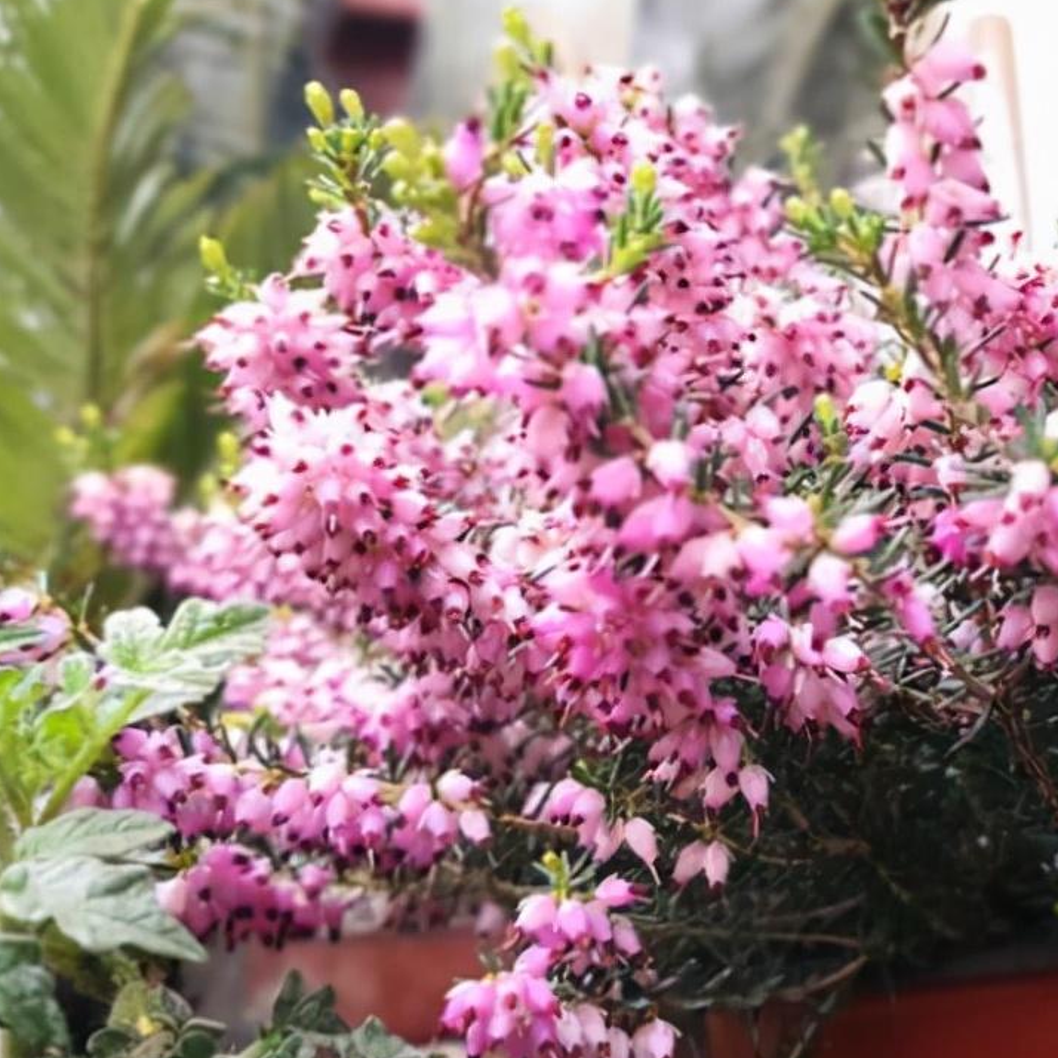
Can you tell if point (946, 217) is closer to the camera than the pink blossom cluster at (295, 803)? Answer in JSON.
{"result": true}
Identify whichever of the fuzzy green leaf at (94, 906) and point (909, 907) lies farther from the camera. Answer in JSON.
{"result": "point (909, 907)"}
What's the z-distance of point (397, 263) from the camera in centimetres? Answer in JSON.
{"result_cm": 43.2}
Please determine how far apart the pink blossom cluster at (295, 803) and the fuzzy green leaf at (94, 906) are. Measure in centimetres. Answer in JSON.
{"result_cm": 6.2}
Depth estimate for point (895, 477), please. Measure in centimetres. Answer in JSON.
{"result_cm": 42.7}
Distance from point (397, 263) to point (895, 477) in centimetres? Answer in JSON.
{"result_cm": 8.7}
What's the as-the-crow-flies distance from point (946, 217) to point (909, 907) in centimetres? Answer in JSON.
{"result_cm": 14.5}
